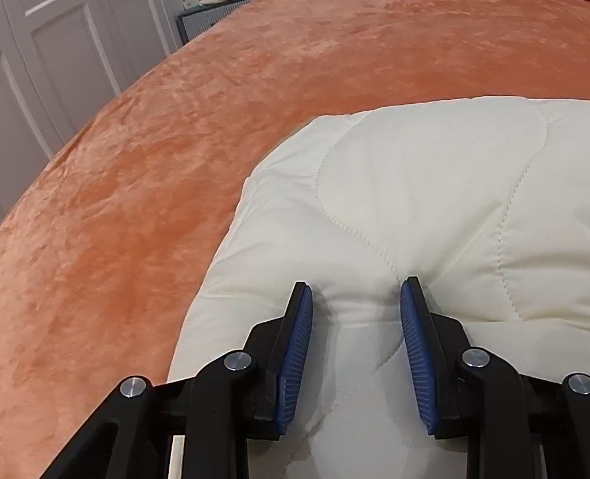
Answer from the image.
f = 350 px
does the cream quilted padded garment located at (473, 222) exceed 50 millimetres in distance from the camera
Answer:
yes
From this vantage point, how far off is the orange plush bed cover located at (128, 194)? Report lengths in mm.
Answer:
310 millimetres
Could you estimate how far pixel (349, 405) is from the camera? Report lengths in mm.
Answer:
97 millimetres
